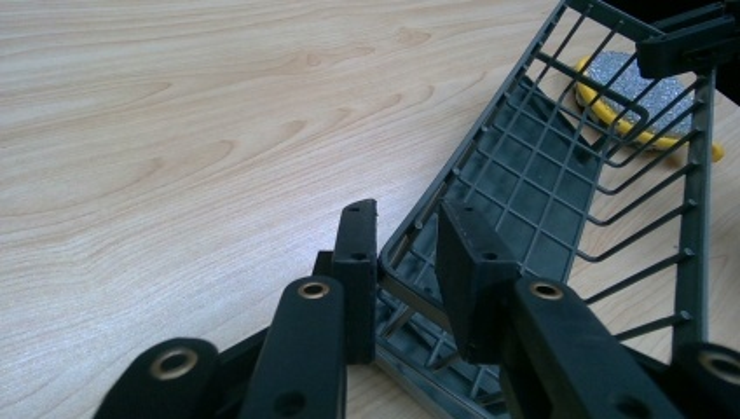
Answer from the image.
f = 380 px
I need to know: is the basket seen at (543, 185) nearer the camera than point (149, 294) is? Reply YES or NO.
NO

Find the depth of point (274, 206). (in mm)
roughly 221 mm

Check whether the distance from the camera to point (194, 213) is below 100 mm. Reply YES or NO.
NO

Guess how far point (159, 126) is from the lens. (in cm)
roughly 23.2 cm

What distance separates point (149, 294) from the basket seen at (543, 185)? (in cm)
roughly 22.2 cm

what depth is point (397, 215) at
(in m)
roughly 0.237 m

